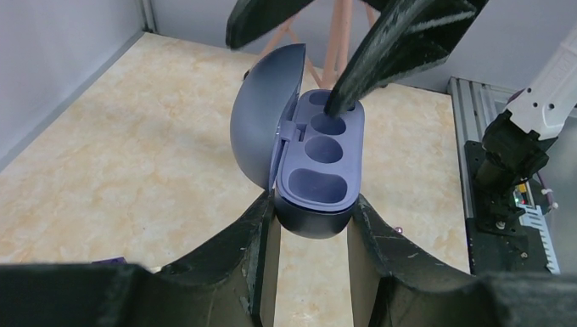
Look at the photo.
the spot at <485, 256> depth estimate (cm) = 51.9
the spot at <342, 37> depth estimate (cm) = 52.8
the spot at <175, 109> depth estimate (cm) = 68.6
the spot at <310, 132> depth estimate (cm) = 12.5
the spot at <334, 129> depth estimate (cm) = 13.2
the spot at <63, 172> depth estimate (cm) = 57.8
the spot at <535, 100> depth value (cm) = 46.5
